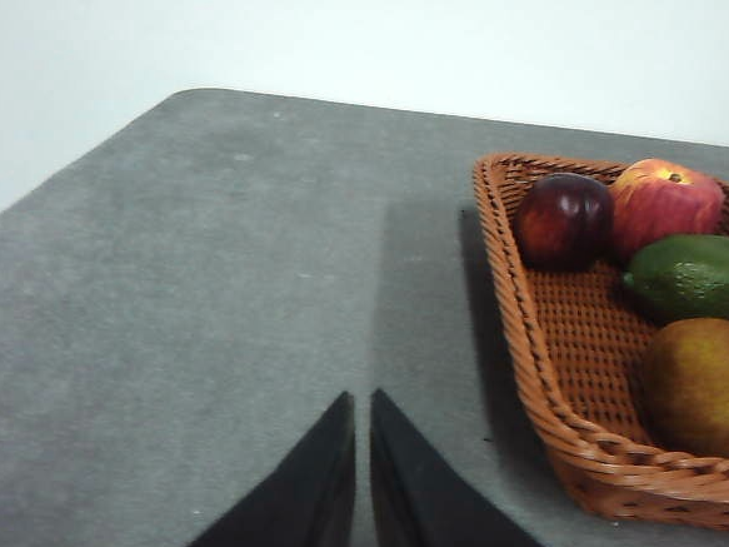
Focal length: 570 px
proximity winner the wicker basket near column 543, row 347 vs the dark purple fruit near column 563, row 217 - The wicker basket
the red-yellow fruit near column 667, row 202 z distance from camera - 35.7 cm
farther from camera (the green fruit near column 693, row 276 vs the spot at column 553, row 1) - The spot at column 553, row 1
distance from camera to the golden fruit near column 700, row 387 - 24.9 cm
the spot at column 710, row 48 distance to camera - 65.2 cm
